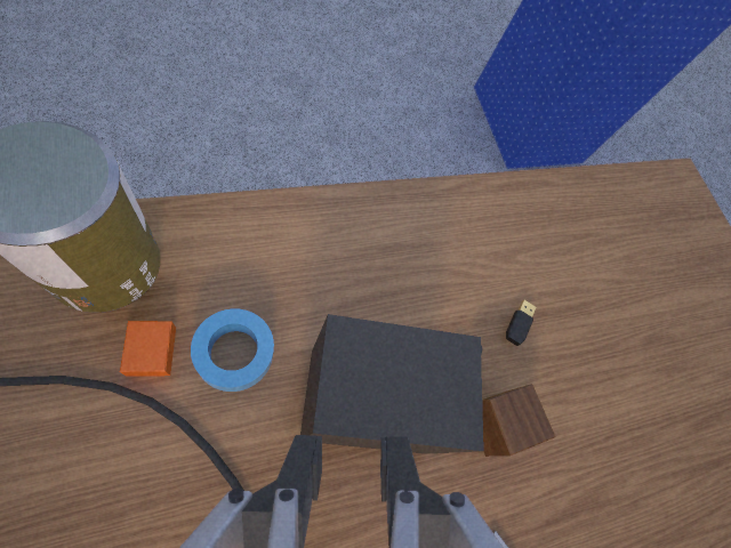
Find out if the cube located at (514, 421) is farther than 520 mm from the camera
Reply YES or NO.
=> NO
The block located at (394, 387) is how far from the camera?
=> 23.2 cm
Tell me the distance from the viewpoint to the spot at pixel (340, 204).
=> 37.5 cm
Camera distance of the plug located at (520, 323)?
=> 35.6 cm
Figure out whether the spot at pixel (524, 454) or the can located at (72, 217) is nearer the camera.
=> the can located at (72, 217)
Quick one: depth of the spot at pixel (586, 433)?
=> 34.0 cm
